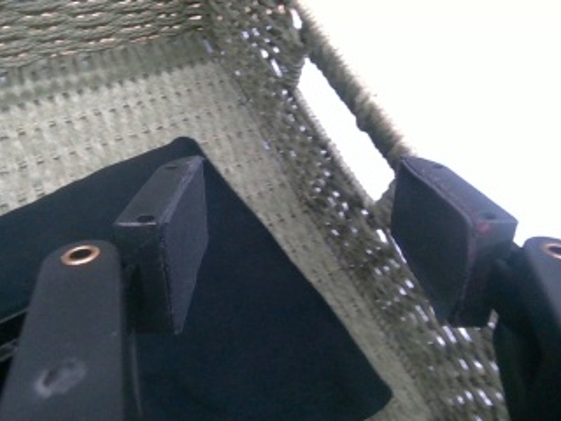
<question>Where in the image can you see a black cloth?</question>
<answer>x=260, y=334</answer>
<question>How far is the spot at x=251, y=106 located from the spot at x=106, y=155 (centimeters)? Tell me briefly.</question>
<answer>Looks like 10.8 cm.</answer>
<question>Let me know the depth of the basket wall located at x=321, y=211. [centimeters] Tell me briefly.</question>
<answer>The depth is 23.7 cm.</answer>
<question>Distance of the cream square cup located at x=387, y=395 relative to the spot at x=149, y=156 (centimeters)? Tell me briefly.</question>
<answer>I don't see the cream square cup anywhere in the frame.</answer>
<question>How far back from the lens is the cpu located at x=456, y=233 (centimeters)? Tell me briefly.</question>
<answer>No cpu in view, so I can't say.</answer>
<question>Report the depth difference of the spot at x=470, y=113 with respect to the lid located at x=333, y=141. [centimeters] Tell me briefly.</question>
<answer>No lid in view, so I can't say.</answer>
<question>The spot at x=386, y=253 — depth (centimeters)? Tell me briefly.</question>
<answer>Roughly 18.8 cm.</answer>
